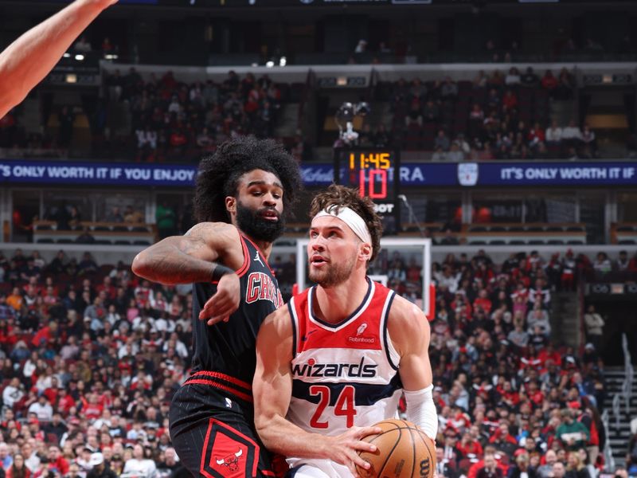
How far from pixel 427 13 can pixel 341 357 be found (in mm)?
28120

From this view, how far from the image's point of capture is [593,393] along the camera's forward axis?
61.9 ft

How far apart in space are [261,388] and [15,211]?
83.5 ft

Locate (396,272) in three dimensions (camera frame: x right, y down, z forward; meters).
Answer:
(1.67, 0.71, 20.95)

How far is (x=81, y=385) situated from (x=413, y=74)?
15894 mm

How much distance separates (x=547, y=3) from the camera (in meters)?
29.7

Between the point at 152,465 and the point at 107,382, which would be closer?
the point at 152,465

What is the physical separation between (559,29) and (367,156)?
753 inches

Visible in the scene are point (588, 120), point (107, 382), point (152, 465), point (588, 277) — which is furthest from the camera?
point (588, 120)

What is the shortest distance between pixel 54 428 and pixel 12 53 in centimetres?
1541

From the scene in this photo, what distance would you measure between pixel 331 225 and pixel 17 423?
13.4m

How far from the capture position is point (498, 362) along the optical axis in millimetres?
19375

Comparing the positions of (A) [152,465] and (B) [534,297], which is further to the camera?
(B) [534,297]

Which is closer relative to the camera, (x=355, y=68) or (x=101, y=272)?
(x=101, y=272)

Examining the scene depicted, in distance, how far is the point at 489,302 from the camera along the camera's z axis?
71.5 feet

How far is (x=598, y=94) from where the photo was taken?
98.1 feet

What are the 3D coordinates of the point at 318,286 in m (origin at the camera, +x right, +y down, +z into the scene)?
(0.00, 0.24, 4.95)

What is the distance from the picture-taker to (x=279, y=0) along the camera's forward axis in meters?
29.4

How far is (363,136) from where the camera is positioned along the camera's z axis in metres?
26.2

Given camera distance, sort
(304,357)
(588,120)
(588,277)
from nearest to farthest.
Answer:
(304,357), (588,277), (588,120)

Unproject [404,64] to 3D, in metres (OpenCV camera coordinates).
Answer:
(2.67, -5.41, 30.09)

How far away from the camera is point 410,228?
25.9 meters

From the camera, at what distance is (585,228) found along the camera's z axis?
27.2 m
